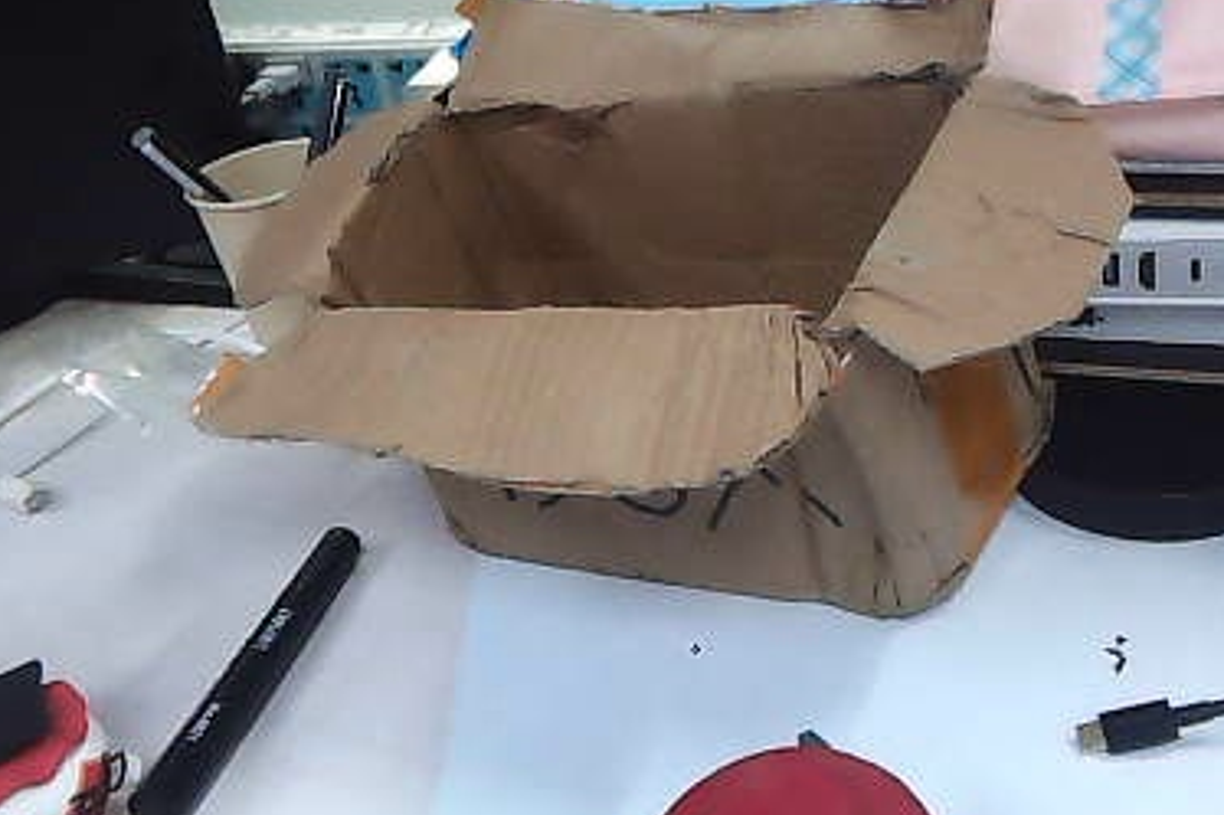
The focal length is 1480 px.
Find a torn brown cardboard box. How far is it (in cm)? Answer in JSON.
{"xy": [796, 355], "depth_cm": 38.6}
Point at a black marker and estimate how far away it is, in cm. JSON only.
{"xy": [227, 711], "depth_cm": 48.2}
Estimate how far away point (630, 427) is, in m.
0.40
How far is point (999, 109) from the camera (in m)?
0.42
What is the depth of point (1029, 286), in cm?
38.6
